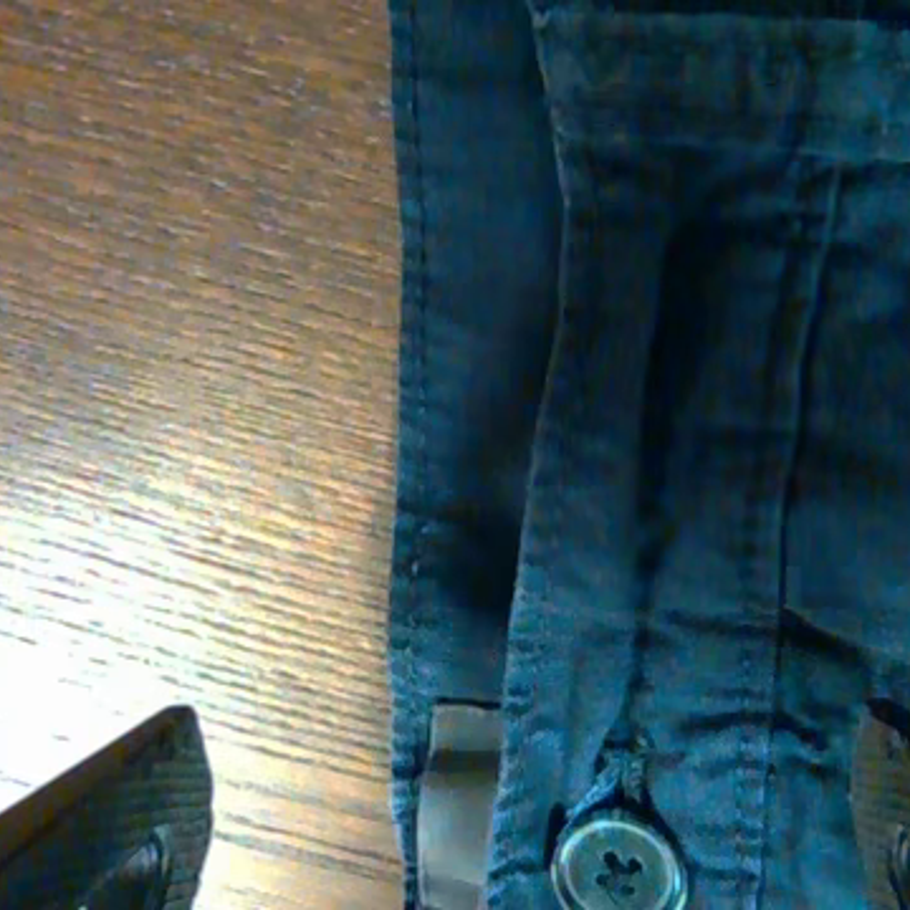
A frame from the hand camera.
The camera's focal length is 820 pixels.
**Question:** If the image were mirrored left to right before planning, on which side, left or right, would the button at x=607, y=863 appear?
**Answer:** left

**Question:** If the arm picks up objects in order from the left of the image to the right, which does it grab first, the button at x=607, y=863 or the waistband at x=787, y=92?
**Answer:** the button

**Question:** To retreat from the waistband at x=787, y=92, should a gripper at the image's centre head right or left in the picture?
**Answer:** left

